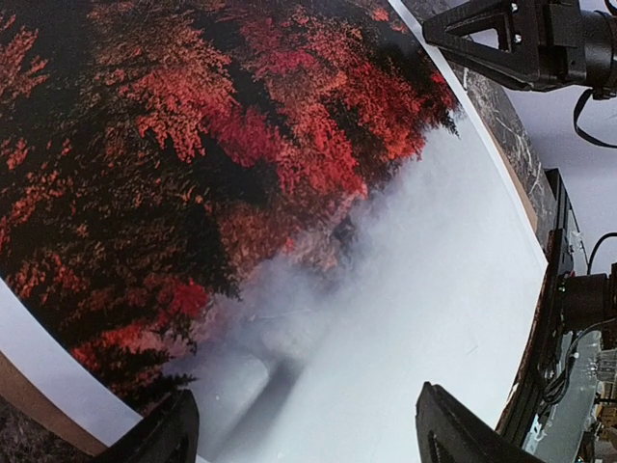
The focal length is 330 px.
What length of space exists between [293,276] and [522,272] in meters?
0.223

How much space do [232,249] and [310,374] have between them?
5.8cm

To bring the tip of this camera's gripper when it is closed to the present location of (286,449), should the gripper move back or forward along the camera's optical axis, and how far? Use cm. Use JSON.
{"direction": "forward", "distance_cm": 1.9}

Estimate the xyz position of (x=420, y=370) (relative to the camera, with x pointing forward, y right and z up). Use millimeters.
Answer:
(156, 64, -73)

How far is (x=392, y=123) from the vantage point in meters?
0.170

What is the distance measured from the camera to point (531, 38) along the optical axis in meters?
0.137

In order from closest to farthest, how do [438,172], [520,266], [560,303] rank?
[438,172] < [520,266] < [560,303]

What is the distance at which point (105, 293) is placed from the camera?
0.089 metres

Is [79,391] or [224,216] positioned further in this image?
[224,216]

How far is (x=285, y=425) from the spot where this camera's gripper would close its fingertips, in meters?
0.030

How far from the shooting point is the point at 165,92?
0.107 m

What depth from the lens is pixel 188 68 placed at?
0.113m

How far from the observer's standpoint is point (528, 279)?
9.67 inches

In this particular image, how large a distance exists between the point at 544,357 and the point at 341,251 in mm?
272

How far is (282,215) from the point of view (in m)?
0.126

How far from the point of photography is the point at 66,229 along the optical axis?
8.5 centimetres

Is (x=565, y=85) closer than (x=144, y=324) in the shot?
No

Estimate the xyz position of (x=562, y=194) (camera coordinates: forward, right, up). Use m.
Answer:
(0.382, 0.389, 0.057)

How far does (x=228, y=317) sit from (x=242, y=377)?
0.88 inches

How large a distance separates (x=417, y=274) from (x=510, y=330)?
5.16 inches

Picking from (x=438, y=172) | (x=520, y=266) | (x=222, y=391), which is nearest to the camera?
(x=222, y=391)

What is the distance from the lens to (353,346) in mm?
135

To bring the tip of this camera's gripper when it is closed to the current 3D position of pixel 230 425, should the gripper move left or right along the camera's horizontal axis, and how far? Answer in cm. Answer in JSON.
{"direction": "left", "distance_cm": 2.7}

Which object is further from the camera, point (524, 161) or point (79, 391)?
point (524, 161)

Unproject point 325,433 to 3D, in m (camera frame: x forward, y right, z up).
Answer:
(0.122, 0.011, -0.084)

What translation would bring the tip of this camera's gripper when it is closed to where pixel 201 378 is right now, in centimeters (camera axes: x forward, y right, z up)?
(0.8, -3.5, 0.5)

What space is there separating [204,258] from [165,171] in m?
0.033
